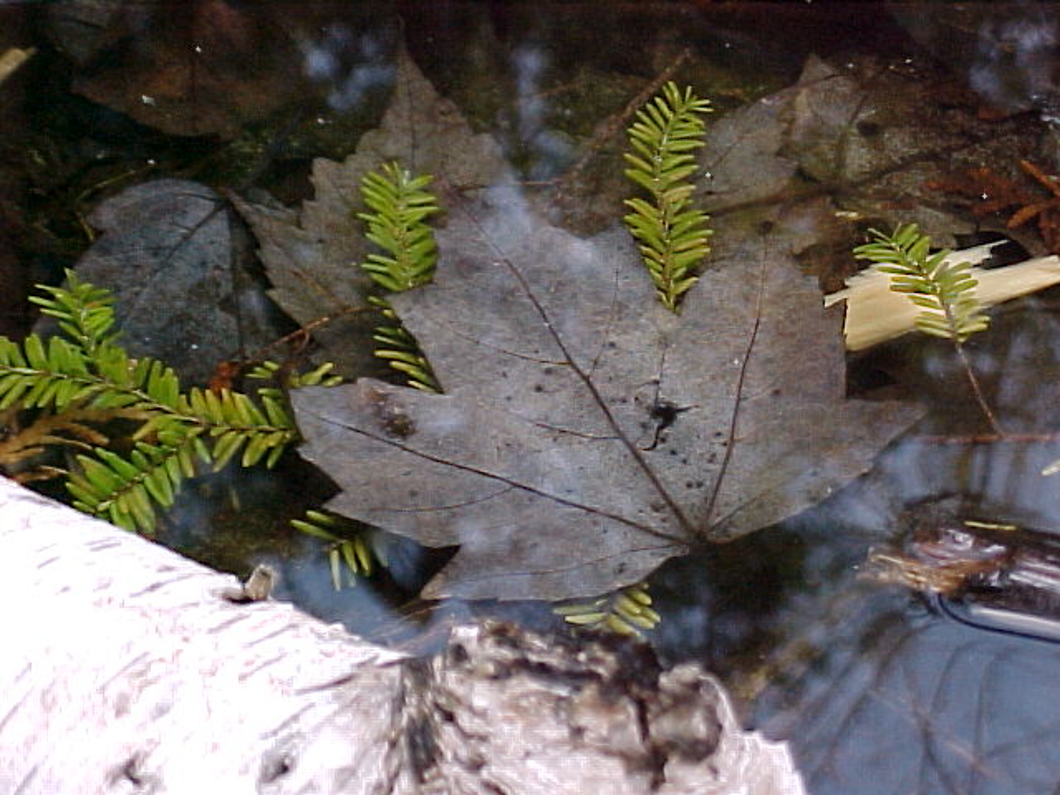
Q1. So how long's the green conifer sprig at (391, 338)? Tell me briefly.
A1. Approximately 8.0 cm.

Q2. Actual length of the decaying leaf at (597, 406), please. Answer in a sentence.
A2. I make the decaying leaf at (597, 406) about 10.7 cm.

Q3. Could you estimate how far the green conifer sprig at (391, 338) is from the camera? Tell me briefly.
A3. Approximately 30.5 cm.

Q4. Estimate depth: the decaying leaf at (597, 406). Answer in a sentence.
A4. It's roughly 28.4 cm from the lens.

